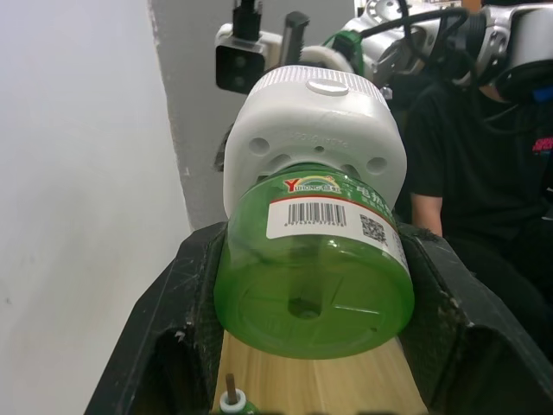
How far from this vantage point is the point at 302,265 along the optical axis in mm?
64

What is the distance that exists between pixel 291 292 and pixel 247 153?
47mm

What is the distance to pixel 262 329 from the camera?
0.07m

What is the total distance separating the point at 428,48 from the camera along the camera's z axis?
0.927 feet

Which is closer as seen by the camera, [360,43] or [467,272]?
[467,272]

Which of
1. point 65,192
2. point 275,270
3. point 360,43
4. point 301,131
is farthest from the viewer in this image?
point 65,192

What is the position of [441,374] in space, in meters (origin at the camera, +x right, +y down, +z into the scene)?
(0.032, 0.032, 0.064)

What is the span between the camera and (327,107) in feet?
0.31

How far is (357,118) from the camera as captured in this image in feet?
0.31

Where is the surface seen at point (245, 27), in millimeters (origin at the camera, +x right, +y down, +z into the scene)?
(-18, -118, 224)

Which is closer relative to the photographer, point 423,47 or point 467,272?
point 467,272

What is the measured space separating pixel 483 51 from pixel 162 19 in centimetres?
54.7

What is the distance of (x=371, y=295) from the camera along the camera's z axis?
0.223 feet

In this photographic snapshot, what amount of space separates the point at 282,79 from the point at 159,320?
81 millimetres

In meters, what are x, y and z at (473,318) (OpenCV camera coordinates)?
(0.034, 0.019, 0.058)

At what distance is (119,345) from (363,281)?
0.05m

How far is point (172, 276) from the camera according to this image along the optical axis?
69 mm

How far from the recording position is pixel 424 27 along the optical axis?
27.4 centimetres

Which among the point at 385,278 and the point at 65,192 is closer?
the point at 385,278

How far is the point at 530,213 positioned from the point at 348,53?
0.96 meters

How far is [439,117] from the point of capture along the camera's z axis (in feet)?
2.89

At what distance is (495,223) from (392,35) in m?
0.88

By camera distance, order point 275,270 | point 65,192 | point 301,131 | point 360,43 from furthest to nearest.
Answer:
1. point 65,192
2. point 360,43
3. point 301,131
4. point 275,270
